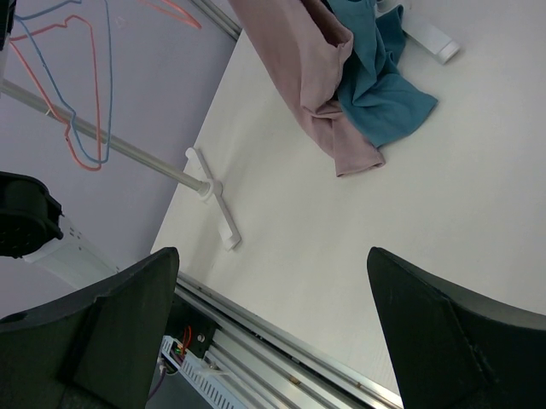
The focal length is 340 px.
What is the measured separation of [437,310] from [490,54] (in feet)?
1.600

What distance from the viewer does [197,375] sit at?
0.608m

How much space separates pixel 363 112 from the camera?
0.517 m

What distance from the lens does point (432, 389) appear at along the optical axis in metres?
0.089

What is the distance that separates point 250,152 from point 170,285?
0.619m

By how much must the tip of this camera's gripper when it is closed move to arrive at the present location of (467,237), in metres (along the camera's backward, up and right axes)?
(-0.234, -0.014, 0.223)

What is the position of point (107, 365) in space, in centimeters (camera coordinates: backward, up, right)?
(-8.5, -4.1, -4.4)

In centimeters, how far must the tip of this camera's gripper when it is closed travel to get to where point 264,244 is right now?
46.1

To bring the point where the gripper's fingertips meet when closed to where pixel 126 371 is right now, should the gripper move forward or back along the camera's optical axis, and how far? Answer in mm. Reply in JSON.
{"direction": "back", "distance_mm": 53}

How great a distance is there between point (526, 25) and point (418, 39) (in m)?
0.133

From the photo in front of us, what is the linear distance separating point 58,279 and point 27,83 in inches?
17.32

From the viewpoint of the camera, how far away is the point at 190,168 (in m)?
0.890

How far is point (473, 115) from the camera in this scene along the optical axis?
0.428 meters

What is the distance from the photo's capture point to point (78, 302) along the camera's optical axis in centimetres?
8.4

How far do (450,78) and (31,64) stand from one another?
0.799 m

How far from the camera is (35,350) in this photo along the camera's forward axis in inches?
2.37

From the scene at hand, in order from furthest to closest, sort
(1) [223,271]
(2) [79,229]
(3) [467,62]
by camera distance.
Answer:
(2) [79,229]
(1) [223,271]
(3) [467,62]

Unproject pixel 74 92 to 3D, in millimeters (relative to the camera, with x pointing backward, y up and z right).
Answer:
(-751, 264, -459)

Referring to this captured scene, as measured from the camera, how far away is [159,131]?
0.902 m

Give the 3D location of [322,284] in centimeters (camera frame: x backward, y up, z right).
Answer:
(-49.6, -11.3, 6.8)

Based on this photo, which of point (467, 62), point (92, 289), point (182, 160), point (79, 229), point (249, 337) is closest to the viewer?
point (92, 289)

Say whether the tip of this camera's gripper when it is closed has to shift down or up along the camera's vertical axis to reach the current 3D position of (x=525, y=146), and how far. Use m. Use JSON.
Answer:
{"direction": "up", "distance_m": 0.090}

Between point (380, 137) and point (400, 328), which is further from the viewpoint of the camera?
point (380, 137)

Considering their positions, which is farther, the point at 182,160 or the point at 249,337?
the point at 182,160

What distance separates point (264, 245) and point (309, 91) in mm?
278

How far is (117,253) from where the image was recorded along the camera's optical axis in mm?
874

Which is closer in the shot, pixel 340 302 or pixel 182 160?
pixel 340 302
